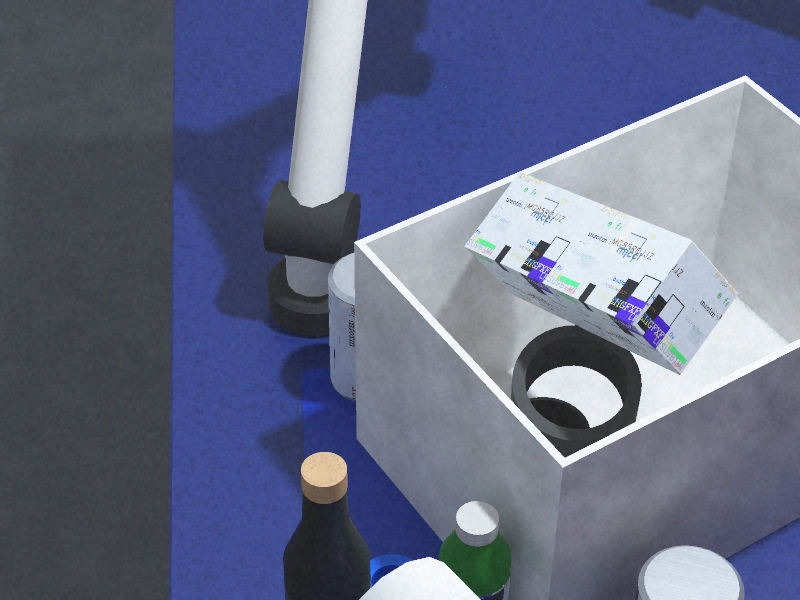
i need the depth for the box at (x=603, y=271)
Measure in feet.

4.2 feet

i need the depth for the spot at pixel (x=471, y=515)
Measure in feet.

4.2 feet

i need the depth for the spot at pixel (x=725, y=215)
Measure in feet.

5.3 feet

